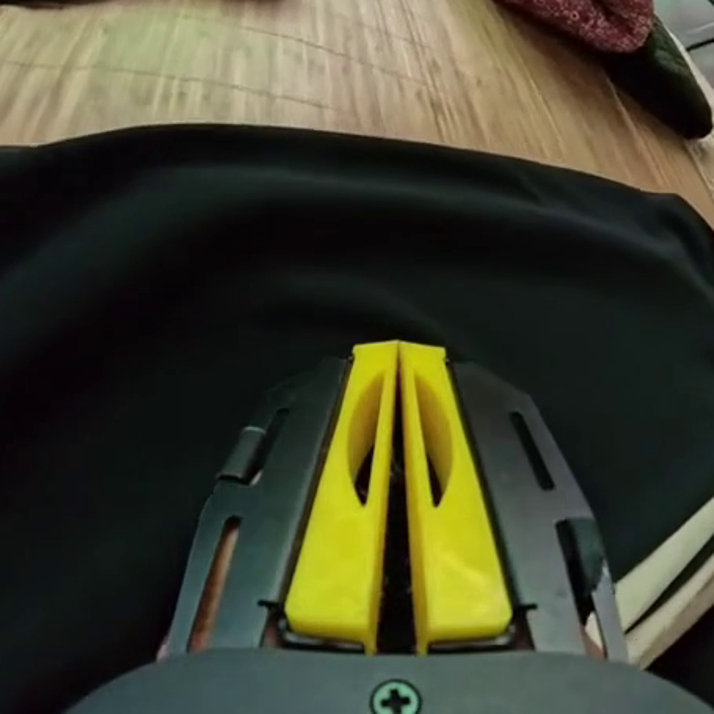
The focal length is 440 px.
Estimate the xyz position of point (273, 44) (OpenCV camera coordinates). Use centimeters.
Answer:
(-5.8, -20.2, 24.6)

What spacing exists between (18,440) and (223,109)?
0.186m

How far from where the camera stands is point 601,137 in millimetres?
434

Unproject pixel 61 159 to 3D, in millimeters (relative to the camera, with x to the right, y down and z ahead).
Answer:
(-120, -79, 147)

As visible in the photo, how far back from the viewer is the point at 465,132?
298 millimetres

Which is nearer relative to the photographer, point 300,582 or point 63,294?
point 300,582

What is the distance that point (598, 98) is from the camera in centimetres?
48.6

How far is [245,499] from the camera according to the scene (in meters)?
0.080

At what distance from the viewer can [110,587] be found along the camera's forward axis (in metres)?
0.115

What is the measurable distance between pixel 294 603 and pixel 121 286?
12.7 cm

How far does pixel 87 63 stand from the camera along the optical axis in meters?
0.185

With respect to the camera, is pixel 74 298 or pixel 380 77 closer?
pixel 74 298

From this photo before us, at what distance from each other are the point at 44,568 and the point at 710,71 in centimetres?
135.6

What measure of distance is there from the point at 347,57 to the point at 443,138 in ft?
0.296

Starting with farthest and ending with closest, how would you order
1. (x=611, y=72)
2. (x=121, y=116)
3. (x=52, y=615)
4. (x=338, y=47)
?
1. (x=611, y=72)
2. (x=338, y=47)
3. (x=121, y=116)
4. (x=52, y=615)

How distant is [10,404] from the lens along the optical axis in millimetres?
120

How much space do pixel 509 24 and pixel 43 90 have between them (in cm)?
51.5

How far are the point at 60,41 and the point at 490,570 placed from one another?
1.014 feet

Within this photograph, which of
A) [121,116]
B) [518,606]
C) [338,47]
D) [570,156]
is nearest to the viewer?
[518,606]

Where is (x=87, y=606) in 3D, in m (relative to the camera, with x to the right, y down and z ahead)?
(-0.084, 0.075, 0.110)

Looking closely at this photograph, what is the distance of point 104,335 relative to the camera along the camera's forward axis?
0.145m

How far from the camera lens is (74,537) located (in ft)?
0.384
